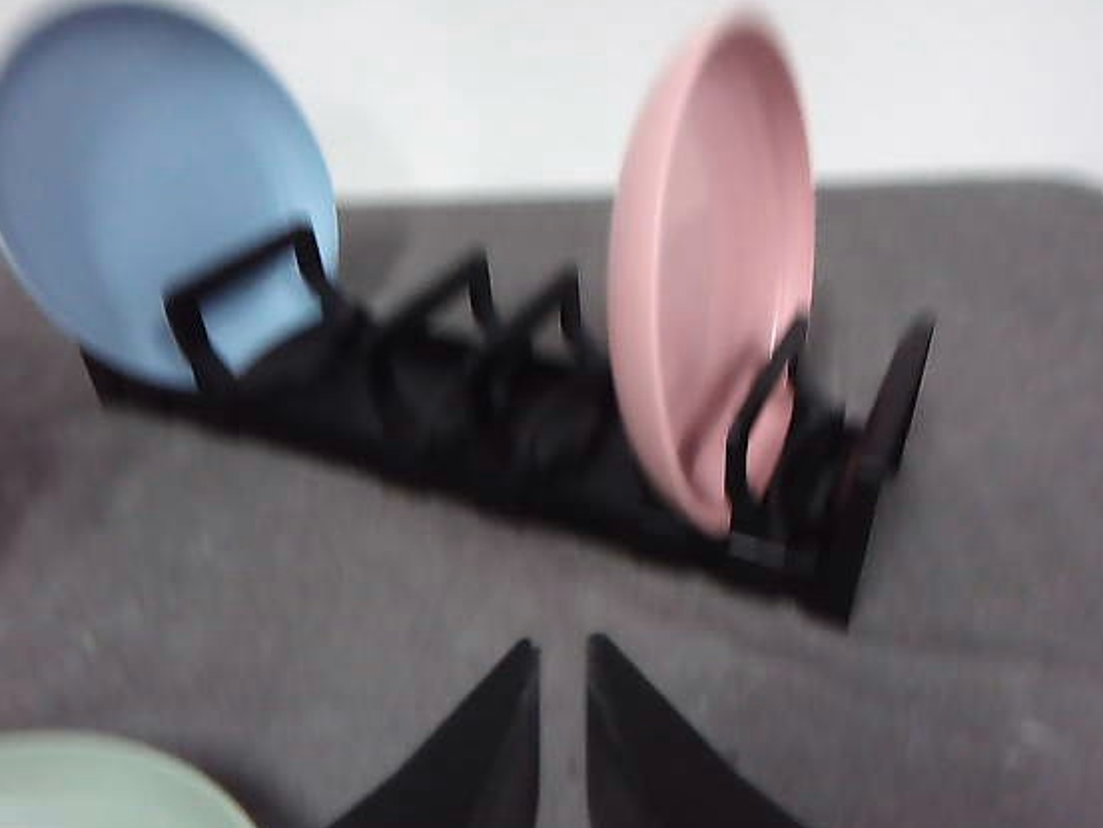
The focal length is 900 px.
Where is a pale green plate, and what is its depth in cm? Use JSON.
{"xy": [44, 819], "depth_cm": 27.9}
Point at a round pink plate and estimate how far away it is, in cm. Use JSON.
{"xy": [713, 210], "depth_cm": 38.5}
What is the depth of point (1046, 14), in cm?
66.0
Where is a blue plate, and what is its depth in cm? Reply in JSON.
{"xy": [146, 150], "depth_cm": 46.4}
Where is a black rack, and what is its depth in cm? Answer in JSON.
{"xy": [495, 423], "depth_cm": 40.8}
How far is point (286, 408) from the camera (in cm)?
46.0
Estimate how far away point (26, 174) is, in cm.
40.5
